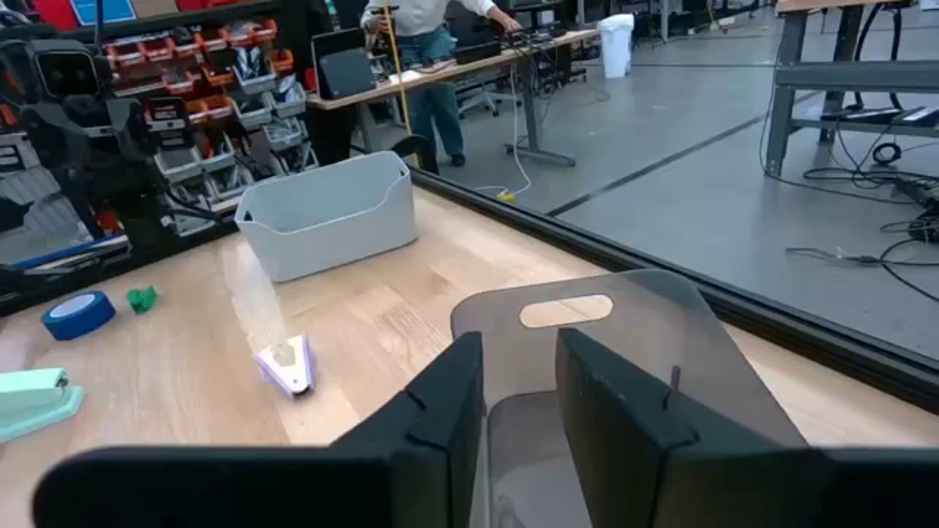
The dark translucent bin at (631, 345) would end up on which side, left or right, if the picture were turned through 180°? -> left
If the purple-white stapler remover were slid sideways to the nearer side edge of the photo, which edge would it reach, left or right? -> left
